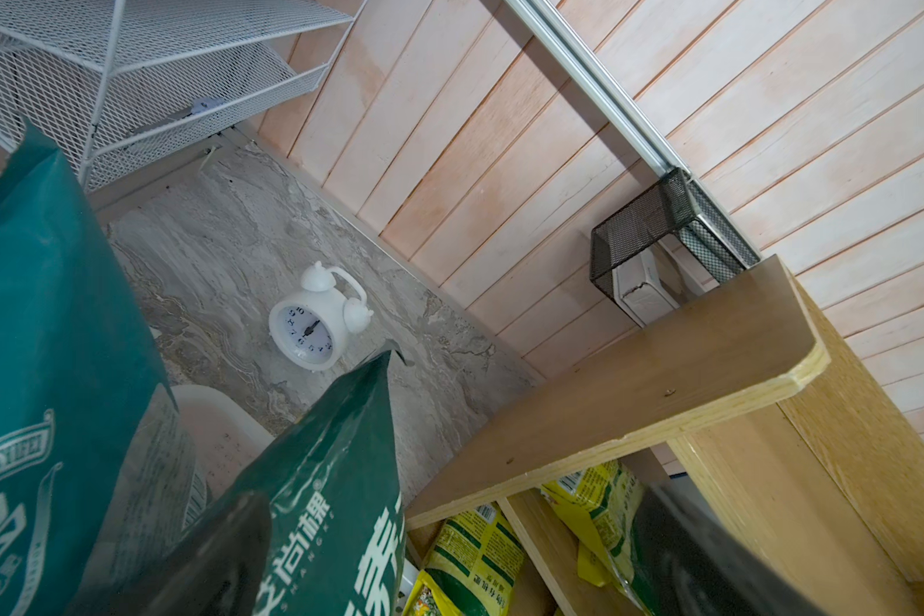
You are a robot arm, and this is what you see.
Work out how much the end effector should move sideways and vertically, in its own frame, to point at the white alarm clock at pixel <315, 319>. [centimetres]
left 14.9 cm, down 13.6 cm
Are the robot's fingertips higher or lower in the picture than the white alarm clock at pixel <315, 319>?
lower
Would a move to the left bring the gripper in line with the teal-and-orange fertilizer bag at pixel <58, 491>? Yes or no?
yes
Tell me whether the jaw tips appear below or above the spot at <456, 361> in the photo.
below
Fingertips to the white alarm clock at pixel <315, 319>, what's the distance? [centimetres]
approximately 35.3 cm
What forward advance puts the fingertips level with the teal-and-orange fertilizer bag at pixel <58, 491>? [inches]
approximately 0.6 in
